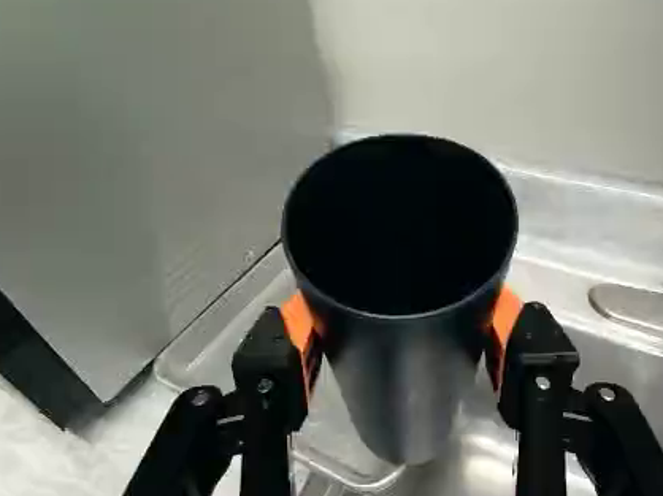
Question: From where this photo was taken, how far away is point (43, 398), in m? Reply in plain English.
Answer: In camera coordinates, point (43, 398) has a depth of 0.310 m.

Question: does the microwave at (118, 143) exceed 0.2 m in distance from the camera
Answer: yep

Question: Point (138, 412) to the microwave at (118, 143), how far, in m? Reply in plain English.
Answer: The distance from point (138, 412) to the microwave at (118, 143) is 0.228 m.

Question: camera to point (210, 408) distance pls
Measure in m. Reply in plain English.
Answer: The distance from the camera to point (210, 408) is 0.131 m.

